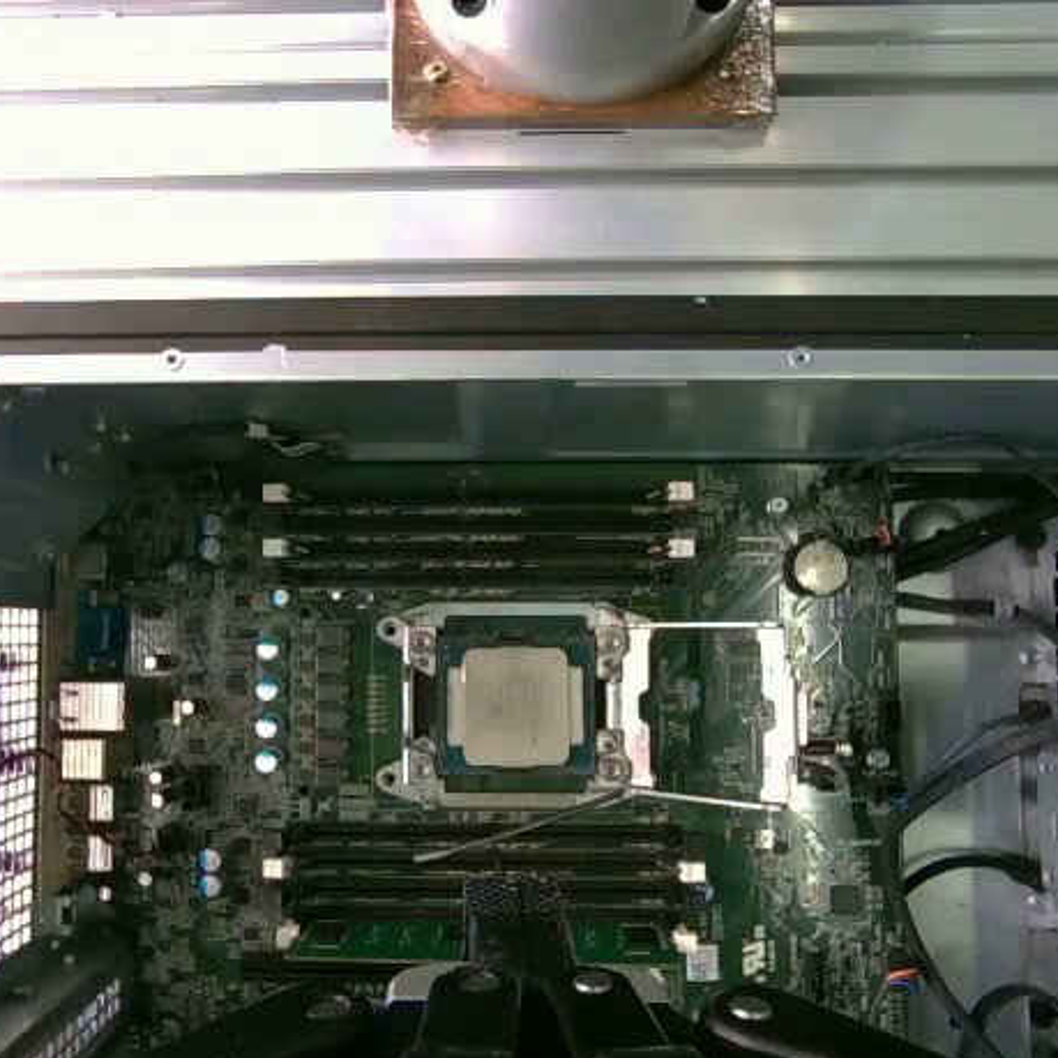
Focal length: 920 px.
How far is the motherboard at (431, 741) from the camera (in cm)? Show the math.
Real size ≈ 30.0 cm
Edge pixels: (64, 754), (898, 726)
Size in the image = √((898 − 64)² + (754 − 726)²) = 834 px
Distance from the camera = focal length × real size ÷ size in the image = 920 × 30.0 ÷ 834 = 33.1 cm
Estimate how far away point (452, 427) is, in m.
0.299
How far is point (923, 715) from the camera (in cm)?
35.3
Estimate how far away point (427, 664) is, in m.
0.342
